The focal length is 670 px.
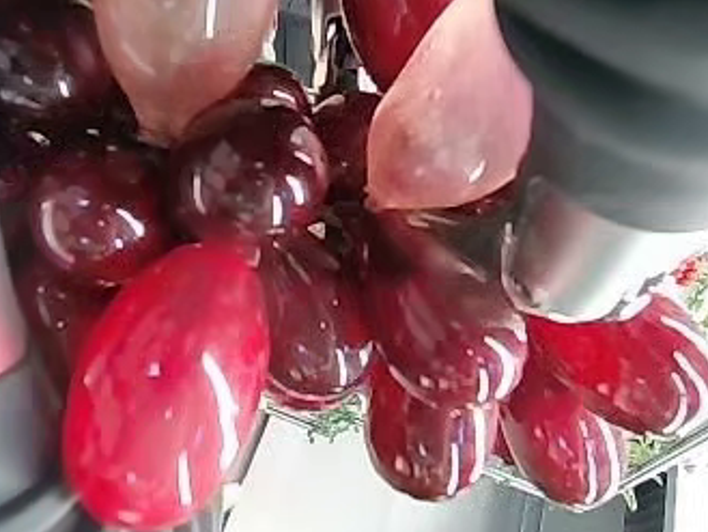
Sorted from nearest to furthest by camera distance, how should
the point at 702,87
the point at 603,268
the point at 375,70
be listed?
1. the point at 702,87
2. the point at 603,268
3. the point at 375,70

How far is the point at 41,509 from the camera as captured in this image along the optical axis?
0.089 metres

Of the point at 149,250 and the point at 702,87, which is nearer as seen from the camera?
the point at 702,87

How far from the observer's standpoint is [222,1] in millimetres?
79

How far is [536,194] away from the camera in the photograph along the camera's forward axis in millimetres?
76

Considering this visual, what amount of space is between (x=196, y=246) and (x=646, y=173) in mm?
55

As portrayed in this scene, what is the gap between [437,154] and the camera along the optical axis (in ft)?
0.296

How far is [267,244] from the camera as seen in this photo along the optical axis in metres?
0.094

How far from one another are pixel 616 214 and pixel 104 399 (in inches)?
2.50

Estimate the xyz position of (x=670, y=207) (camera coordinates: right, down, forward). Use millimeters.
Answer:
(30, -6, 67)

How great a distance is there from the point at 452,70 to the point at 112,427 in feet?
0.205

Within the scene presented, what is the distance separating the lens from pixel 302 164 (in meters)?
0.088

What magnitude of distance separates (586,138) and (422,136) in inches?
1.16

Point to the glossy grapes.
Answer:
(246, 304)

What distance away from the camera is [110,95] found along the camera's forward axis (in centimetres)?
9.4

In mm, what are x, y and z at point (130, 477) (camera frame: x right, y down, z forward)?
(-28, 26, 83)

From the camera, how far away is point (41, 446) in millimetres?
91

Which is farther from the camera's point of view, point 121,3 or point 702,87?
point 121,3
